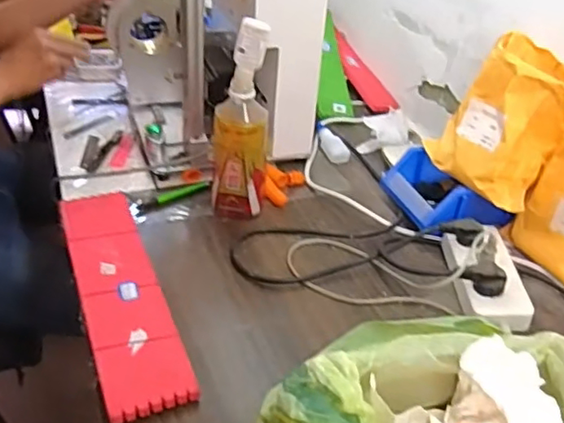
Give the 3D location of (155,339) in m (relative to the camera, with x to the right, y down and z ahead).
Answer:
(-0.126, 0.128, 0.584)

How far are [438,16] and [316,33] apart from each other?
251mm

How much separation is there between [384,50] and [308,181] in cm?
38.6

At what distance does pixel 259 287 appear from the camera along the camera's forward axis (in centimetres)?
66.4

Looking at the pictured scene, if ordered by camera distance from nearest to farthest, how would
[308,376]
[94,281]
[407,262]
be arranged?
[308,376], [94,281], [407,262]

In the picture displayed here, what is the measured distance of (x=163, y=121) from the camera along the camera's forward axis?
93.2 cm

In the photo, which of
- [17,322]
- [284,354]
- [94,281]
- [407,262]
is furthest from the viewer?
[17,322]

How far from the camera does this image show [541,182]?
0.71 meters

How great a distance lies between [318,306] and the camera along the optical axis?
64.3 cm

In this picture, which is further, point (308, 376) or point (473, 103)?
point (473, 103)

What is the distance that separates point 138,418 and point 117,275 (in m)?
0.19

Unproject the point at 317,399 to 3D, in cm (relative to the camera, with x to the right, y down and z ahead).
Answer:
(2.6, 13.6, 41.2)

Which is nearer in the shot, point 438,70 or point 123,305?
point 123,305

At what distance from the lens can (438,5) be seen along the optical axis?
0.90m

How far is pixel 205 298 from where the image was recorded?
25.21 inches

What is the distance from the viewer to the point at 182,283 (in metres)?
0.66

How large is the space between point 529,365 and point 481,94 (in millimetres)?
382

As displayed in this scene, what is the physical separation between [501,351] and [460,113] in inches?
15.44

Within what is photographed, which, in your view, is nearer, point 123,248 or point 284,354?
point 284,354

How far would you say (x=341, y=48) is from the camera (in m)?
1.18

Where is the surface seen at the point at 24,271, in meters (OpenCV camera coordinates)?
(-0.376, 0.089, 0.873)

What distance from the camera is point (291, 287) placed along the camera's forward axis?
0.67 meters

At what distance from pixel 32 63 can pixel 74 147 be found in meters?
0.13
